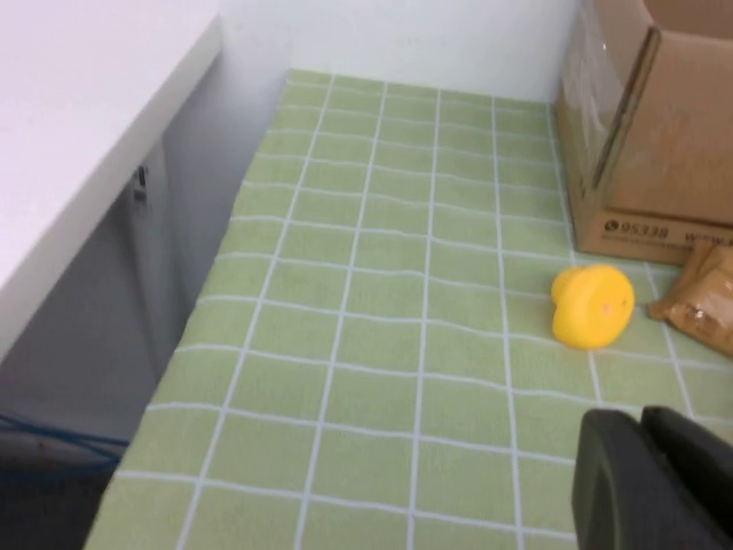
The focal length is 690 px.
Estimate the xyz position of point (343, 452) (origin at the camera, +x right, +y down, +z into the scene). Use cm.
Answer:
(-0.9, 8.1, 33.4)

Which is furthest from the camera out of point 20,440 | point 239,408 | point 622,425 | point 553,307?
point 20,440

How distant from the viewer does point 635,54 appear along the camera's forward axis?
1.307 feet

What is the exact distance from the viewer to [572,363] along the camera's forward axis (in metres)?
0.391

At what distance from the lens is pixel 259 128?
2.216 feet

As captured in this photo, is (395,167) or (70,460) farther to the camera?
(70,460)

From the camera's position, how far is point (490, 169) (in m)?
0.539

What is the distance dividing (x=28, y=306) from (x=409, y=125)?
0.336 meters

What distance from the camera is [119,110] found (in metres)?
0.471

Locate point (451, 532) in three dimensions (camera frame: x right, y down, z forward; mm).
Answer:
(40, 110, 308)

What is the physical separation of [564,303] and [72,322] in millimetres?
629

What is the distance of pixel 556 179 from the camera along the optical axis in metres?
0.536

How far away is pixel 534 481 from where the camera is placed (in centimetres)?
33.1

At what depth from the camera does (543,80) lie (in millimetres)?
613

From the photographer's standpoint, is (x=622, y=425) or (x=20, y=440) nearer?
(x=622, y=425)

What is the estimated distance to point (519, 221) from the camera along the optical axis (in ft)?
1.606

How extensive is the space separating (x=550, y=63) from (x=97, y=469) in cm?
83.9

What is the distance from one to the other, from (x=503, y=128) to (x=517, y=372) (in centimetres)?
27.8

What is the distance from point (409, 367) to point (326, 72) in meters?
0.354

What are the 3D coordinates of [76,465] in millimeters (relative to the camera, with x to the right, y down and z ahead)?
(-422, 268, 1030)

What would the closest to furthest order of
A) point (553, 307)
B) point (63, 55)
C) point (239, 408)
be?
point (239, 408) → point (553, 307) → point (63, 55)

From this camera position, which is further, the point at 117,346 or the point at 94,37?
the point at 117,346

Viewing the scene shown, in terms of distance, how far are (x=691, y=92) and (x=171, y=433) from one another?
323mm
